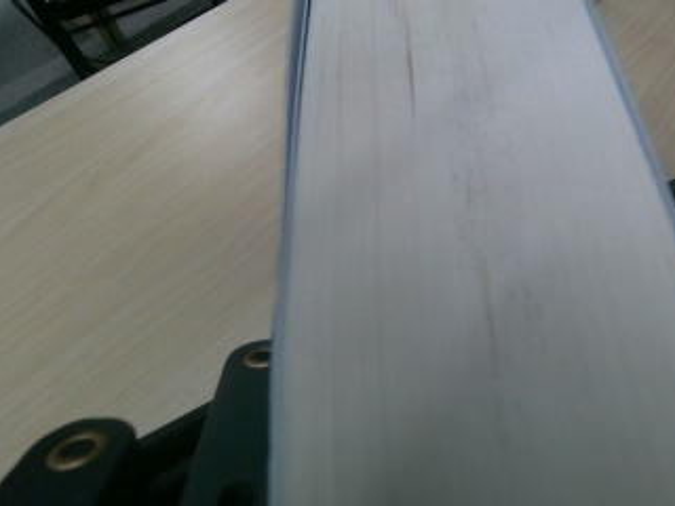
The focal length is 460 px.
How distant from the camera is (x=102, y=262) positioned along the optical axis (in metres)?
0.34

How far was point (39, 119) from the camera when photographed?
41.3cm

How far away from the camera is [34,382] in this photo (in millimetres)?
298

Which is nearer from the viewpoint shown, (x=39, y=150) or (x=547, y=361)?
(x=547, y=361)

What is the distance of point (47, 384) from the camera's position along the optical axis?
11.68 inches

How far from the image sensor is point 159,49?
44.6 centimetres

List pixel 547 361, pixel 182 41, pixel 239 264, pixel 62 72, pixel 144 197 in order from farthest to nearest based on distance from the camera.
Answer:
pixel 62 72 > pixel 182 41 > pixel 144 197 > pixel 239 264 > pixel 547 361

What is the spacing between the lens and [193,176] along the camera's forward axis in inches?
14.41

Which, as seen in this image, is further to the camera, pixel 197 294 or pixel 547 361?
pixel 197 294

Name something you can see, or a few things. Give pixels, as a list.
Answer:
- page block (479, 262)

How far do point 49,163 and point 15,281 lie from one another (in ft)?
0.34

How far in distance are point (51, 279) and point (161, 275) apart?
0.08 m

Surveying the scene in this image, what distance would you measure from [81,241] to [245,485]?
335 millimetres

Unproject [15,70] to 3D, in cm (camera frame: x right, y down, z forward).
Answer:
(-87.3, -49.8, 132.4)

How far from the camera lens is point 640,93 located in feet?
1.20

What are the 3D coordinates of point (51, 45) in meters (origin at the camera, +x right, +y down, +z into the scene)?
(-0.800, -0.585, 1.357)

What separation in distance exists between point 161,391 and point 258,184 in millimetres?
159

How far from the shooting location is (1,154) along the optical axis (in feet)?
1.29
